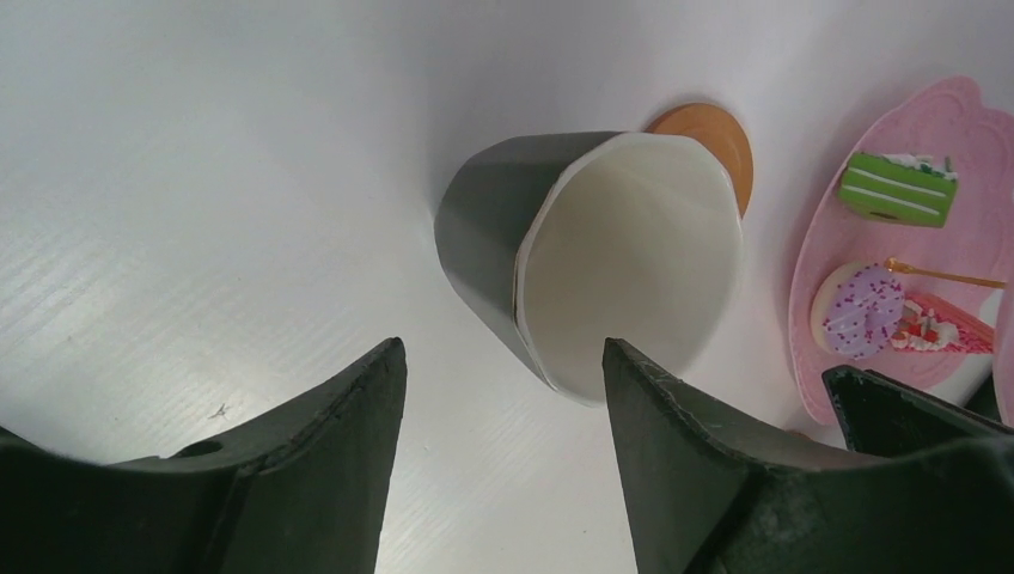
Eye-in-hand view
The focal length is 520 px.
<question>Does the right half of the photo contain more or less of the green layer cake than the left half?</question>
<answer>more</answer>
<question>If someone accidentally deleted half the image and the green layer cake vanished, which half went, right or left?</question>
<answer>right</answer>
<question>After a vertical flip of this frame, where would the sprinkled doughnut appear: right or left?</question>
<answer>right</answer>
<question>Cropping away the half of the image with the coaster at [702, 122], which half would be kept, right or left?</question>
<answer>left</answer>
